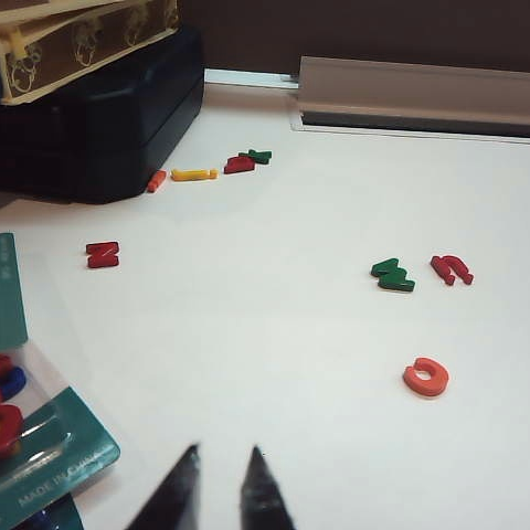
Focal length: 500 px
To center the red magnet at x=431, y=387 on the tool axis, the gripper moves 9.5 cm to the right and 11.1 cm down.
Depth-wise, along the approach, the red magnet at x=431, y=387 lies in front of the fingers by 14.4 cm.
